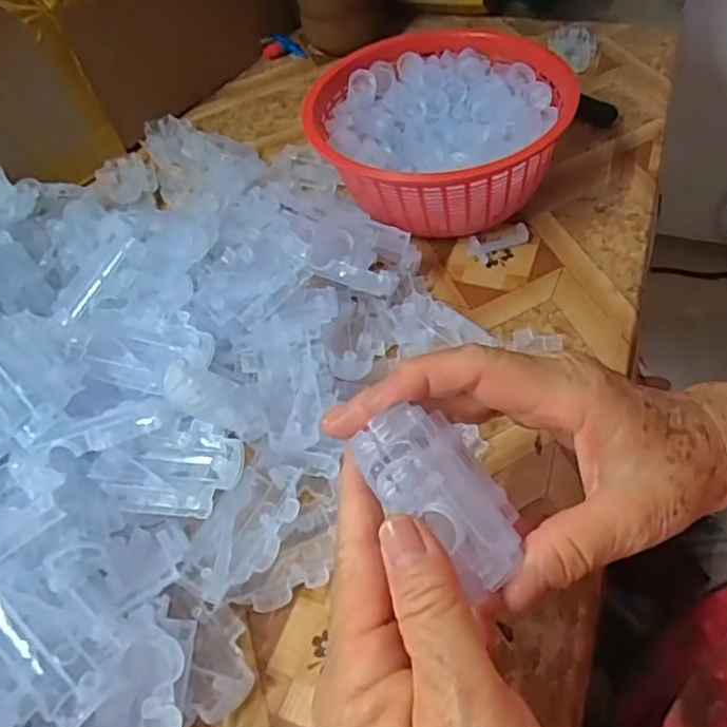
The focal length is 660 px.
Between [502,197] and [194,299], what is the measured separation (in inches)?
8.18

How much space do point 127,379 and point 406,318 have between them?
6.19 inches

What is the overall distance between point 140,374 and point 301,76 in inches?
17.04

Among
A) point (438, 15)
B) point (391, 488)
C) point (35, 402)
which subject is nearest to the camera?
point (391, 488)

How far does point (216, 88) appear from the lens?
0.673m

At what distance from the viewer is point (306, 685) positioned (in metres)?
0.311

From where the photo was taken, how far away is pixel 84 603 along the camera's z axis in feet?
0.949

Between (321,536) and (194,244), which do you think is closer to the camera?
(321,536)

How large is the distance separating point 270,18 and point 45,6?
0.274 m

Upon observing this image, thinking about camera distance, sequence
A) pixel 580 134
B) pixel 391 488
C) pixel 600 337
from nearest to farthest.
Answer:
1. pixel 391 488
2. pixel 600 337
3. pixel 580 134

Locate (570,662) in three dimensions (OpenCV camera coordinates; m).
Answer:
(0.091, 0.129, 0.294)

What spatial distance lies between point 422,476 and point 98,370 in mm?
217

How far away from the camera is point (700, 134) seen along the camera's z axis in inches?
48.27

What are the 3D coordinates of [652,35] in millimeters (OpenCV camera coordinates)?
(292, -331, 614)

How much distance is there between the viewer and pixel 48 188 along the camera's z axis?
1.725 feet

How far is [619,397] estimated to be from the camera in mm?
242

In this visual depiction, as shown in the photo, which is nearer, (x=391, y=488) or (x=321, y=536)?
(x=391, y=488)

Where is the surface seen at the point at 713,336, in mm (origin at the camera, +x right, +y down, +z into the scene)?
(719, -56, 1288)

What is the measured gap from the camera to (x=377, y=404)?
9.43 inches

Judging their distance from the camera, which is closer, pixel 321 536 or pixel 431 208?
pixel 321 536

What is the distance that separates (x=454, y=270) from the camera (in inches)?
17.81

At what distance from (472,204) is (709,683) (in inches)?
11.80

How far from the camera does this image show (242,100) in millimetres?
657
